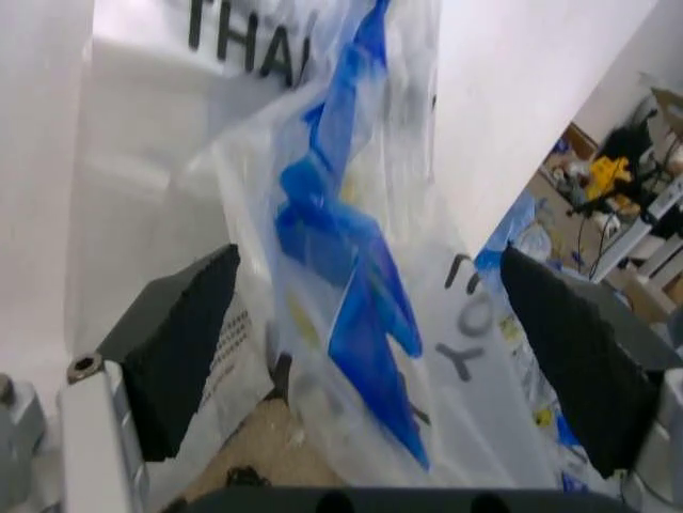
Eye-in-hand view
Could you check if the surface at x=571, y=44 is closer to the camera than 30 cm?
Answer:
No
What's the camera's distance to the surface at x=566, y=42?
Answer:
45.2 cm
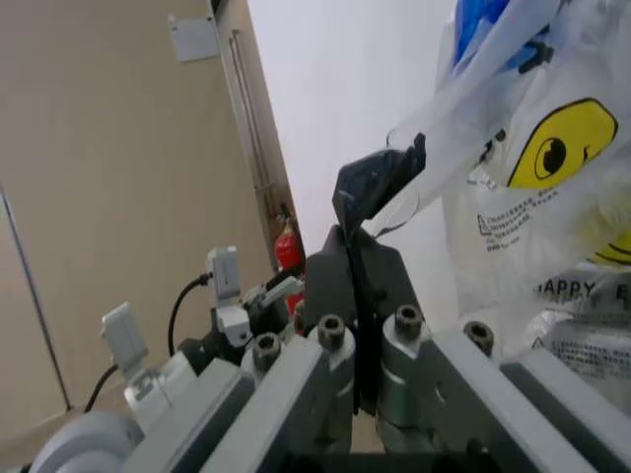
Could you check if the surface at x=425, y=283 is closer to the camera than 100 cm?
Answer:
Yes
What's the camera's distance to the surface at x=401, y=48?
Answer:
56.0 cm
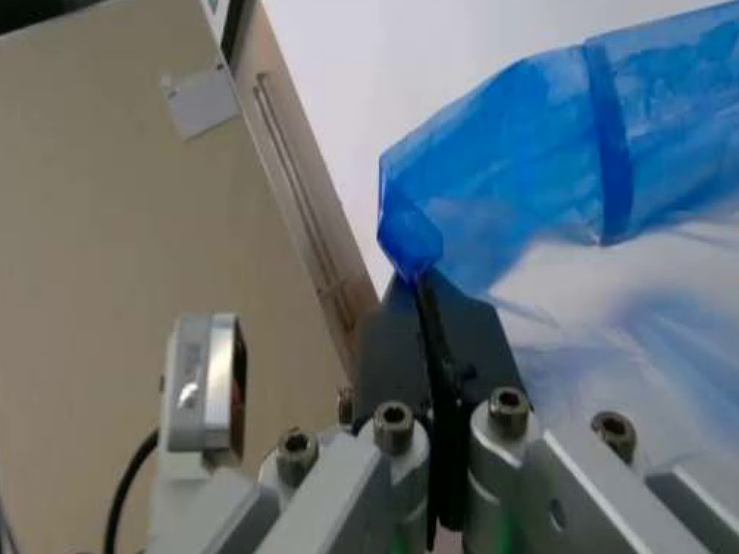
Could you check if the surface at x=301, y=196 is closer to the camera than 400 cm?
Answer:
Yes
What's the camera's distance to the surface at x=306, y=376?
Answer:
199.0 cm
